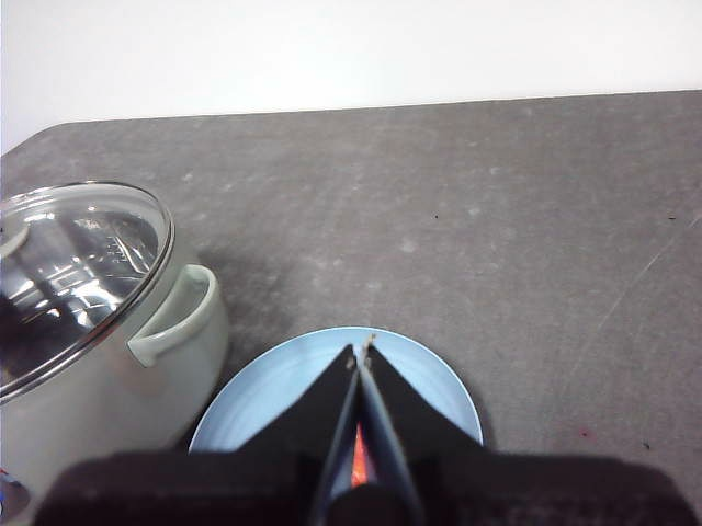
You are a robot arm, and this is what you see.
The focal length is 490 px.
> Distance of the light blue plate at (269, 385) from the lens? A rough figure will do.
About 40 centimetres
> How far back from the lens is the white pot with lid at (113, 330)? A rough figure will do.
About 29 centimetres
